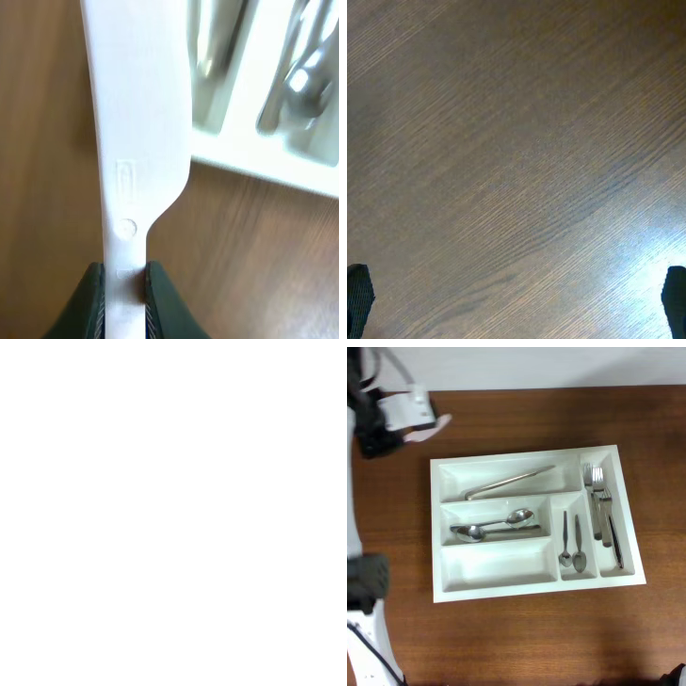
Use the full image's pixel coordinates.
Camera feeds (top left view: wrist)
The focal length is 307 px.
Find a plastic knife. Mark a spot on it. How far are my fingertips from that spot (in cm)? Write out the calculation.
Where the fingertips would meet: at (125, 278), depth ≈ 9.5 cm
Plastic knife: at (137, 141), depth ≈ 8.1 cm
Ahead = object depth - fingertip depth = 8.1 - 9.5 = -1.4 cm
Right of the fingertips ≈ 0.3 cm
Down from the fingertips ≈ -4.1 cm
Straight-line distance = √(ahead² + right² + down²) = √((-1.4)² + 0.3² + (-4.1)²) = 4.3 cm
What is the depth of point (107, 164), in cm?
8.2
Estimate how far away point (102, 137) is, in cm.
8.0
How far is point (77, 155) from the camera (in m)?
0.369
